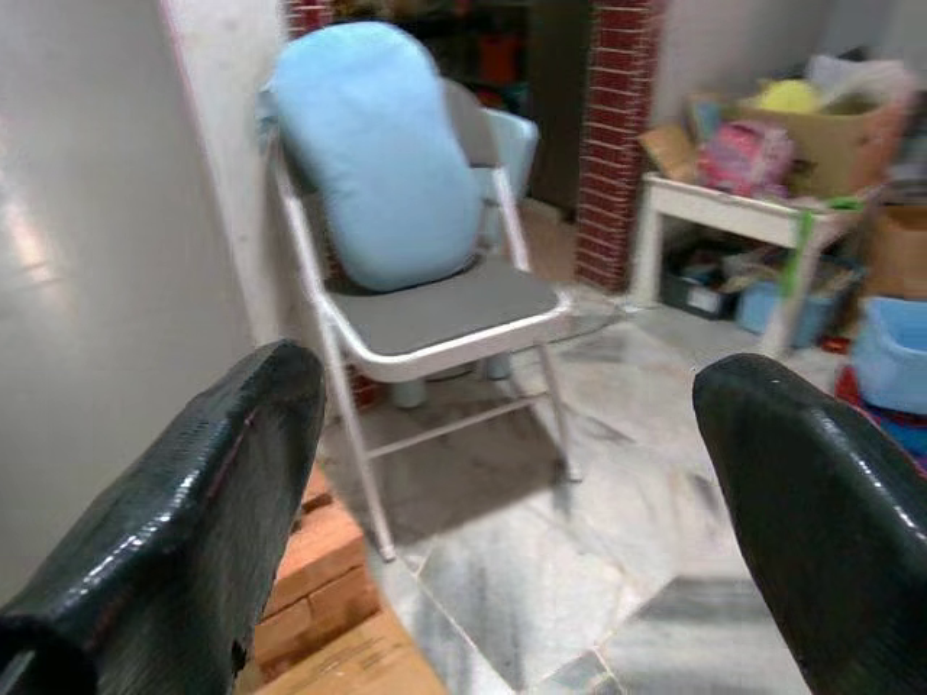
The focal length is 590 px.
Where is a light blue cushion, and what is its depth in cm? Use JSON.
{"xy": [355, 87], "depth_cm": 96.5}
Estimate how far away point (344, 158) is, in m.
0.96
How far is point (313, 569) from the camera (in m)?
0.84
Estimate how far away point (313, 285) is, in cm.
100.7
